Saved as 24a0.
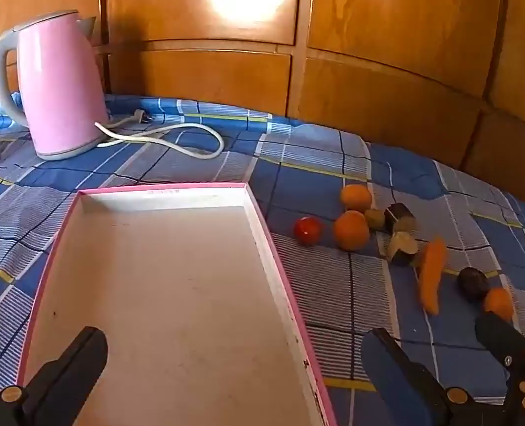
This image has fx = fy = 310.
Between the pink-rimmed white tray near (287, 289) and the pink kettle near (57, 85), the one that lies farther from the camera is the pink kettle.
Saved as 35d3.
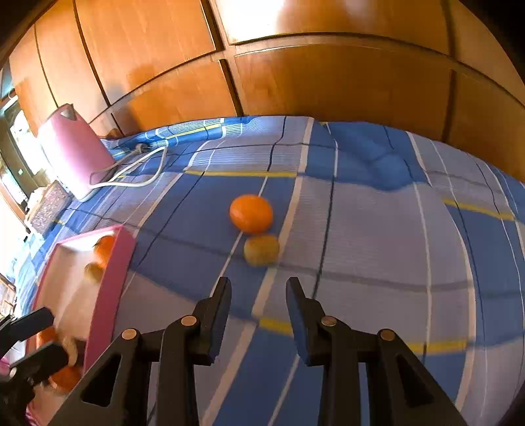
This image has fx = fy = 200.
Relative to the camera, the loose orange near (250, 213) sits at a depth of 16.8cm.
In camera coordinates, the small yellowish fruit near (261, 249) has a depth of 15.0cm.
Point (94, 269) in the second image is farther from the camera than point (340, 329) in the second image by 9.8cm.
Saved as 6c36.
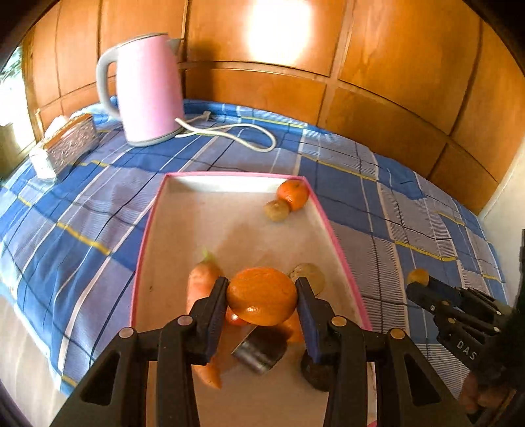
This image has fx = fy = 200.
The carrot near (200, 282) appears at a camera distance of 14.6cm.
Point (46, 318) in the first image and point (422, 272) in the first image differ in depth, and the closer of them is point (46, 318) in the first image.
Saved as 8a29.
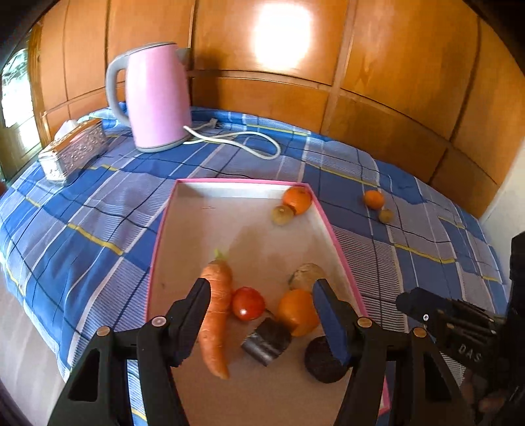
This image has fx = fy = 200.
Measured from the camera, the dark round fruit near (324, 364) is 12.7cm away.
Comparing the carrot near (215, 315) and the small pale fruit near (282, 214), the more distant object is the small pale fruit.
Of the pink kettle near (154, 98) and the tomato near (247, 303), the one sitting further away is the pink kettle.
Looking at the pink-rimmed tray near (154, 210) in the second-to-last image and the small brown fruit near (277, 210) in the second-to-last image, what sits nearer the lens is the pink-rimmed tray.
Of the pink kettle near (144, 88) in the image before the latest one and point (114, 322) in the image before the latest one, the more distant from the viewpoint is the pink kettle near (144, 88) in the image before the latest one.
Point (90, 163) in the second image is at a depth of 32.1cm.
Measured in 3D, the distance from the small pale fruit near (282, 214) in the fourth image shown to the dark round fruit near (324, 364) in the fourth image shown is 17.2cm.
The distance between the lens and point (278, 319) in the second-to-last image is 10.3cm.
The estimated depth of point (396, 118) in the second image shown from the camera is 23.6cm.
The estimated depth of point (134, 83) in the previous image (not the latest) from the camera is 24.6cm.
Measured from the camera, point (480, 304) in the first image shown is 26.5cm away.
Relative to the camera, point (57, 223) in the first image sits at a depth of 28.6cm.
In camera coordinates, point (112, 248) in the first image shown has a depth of 26.2cm.
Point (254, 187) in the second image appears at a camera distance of 22.3cm.
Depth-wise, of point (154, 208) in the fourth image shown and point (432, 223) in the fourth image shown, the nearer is point (154, 208) in the fourth image shown.
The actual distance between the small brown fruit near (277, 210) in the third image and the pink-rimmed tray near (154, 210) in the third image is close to 13.7cm.
